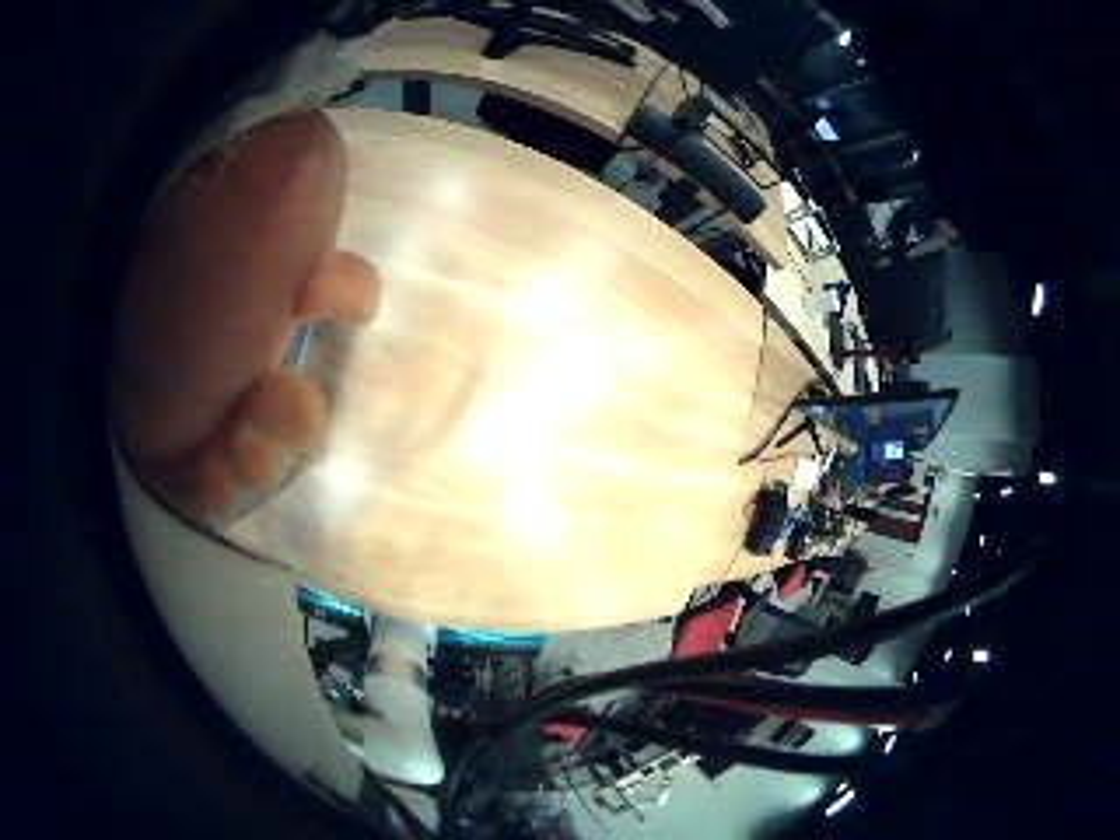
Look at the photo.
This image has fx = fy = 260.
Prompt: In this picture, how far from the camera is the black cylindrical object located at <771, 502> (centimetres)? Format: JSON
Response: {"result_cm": 57.3}

